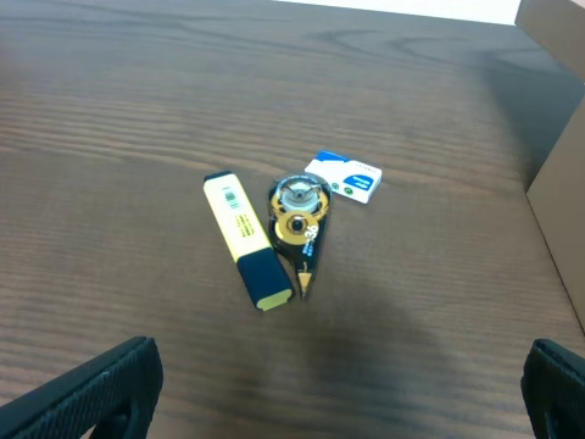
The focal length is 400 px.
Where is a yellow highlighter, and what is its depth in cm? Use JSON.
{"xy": [267, 282], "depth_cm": 23.5}
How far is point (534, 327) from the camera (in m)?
0.244
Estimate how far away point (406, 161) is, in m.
0.340
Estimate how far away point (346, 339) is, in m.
0.230
